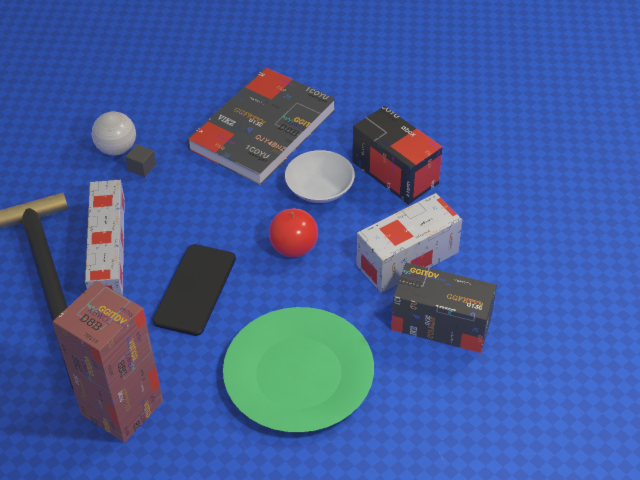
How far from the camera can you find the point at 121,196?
163.3cm

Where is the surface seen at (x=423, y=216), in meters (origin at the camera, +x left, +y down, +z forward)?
(-0.143, -0.032, 1.542)

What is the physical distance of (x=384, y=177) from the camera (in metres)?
1.664

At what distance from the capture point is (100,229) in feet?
5.166

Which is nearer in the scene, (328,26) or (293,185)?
(293,185)

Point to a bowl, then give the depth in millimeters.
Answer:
[319,176], 1690 millimeters

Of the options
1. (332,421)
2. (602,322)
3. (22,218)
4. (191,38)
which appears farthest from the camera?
(191,38)

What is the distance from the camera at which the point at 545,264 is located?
62.01 inches

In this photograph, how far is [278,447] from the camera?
4.548 feet

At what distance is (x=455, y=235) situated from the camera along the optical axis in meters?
1.556

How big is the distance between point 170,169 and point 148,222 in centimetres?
11.1

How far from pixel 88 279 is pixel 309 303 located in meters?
0.301

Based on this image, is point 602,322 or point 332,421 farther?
point 602,322

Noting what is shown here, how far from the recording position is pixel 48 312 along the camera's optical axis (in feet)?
5.022

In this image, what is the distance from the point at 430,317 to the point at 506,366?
0.119 m

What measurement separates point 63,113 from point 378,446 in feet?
2.571

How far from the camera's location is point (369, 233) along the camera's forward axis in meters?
1.523

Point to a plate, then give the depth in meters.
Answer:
[298, 369], 1.458 meters

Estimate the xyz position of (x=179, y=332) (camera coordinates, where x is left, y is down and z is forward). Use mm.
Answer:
(189, 124, 1505)
